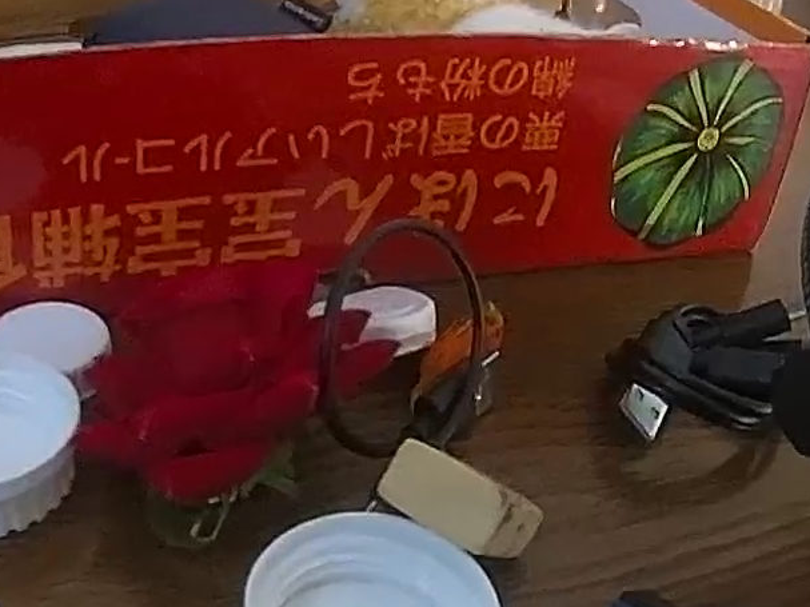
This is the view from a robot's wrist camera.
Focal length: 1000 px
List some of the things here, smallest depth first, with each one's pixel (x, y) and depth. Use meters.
1. small wooden block: [435, 490], 0.169 m
2. red artificial flower: [204, 374], 0.178 m
3. white plastic bottle cap: [400, 315], 0.224 m

